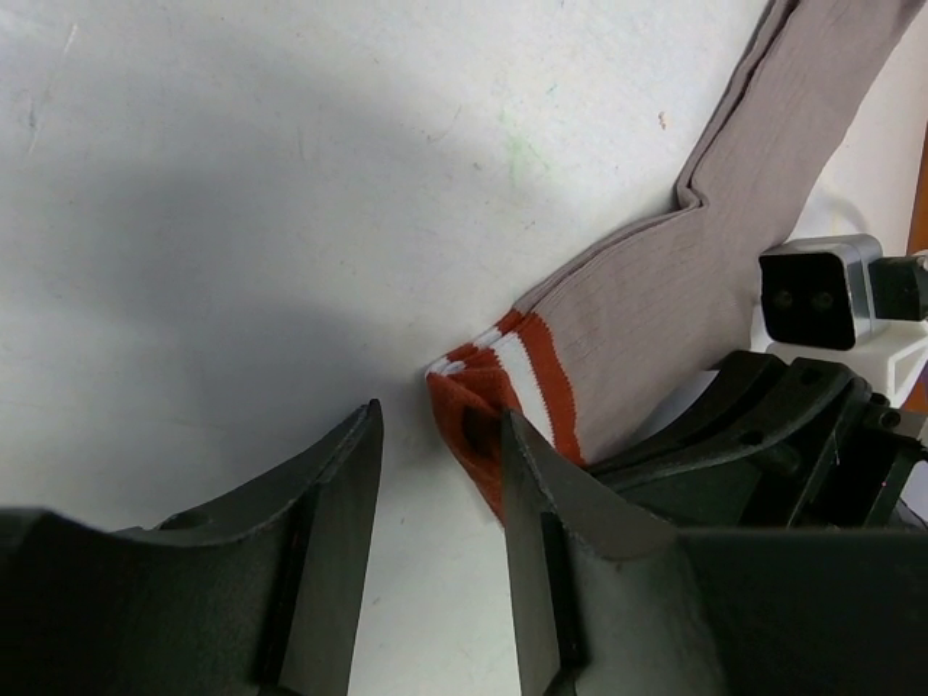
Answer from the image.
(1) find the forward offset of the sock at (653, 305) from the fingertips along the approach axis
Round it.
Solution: 0.07 m
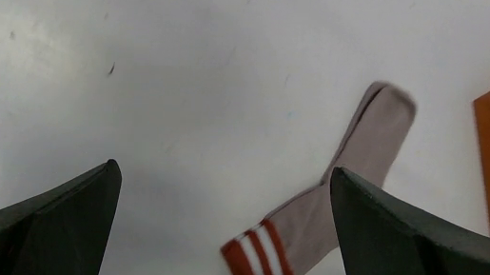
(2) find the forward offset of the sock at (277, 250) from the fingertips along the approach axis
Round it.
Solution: 0.06 m
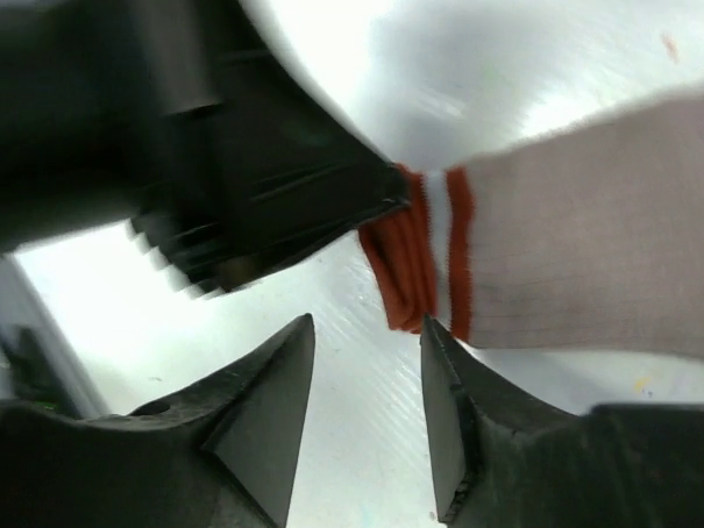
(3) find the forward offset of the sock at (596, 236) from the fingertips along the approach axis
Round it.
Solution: 0.03 m
